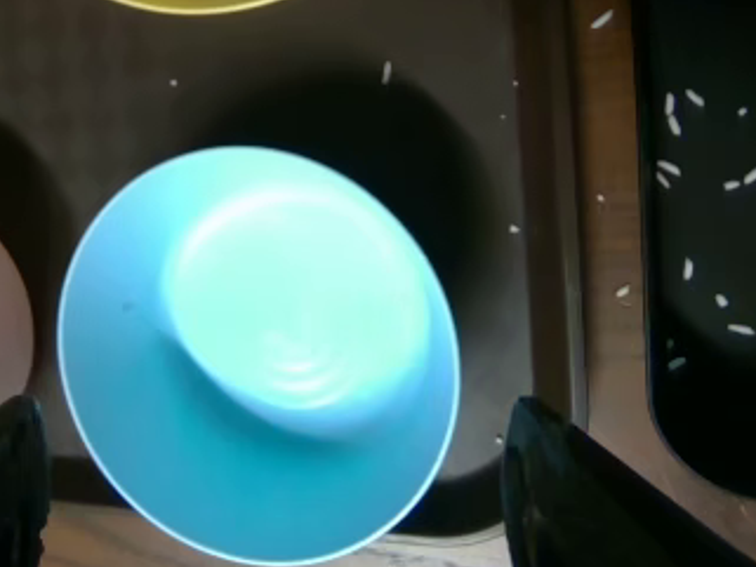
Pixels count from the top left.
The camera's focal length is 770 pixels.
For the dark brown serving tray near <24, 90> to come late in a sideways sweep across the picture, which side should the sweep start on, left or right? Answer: Right
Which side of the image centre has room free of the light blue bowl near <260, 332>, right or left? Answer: Right
